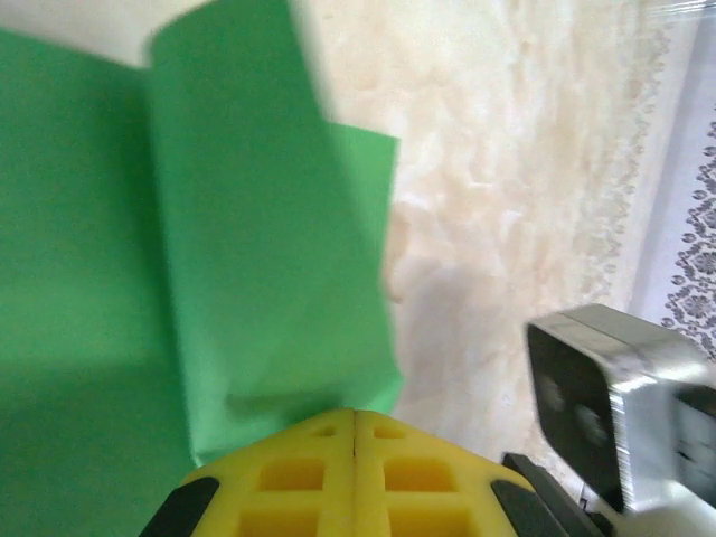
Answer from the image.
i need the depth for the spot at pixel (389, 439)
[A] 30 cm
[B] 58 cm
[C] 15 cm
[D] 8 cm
D
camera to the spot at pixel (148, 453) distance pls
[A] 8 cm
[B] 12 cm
A
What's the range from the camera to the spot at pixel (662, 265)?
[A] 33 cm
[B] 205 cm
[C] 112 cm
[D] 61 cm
D
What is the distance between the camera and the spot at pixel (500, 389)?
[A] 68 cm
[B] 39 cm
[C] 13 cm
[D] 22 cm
D
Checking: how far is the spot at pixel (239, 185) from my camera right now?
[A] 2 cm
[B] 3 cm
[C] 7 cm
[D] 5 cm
C
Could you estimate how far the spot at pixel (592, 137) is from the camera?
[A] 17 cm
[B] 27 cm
B
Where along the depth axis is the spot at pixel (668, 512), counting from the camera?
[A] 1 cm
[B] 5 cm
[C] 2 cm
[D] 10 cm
D
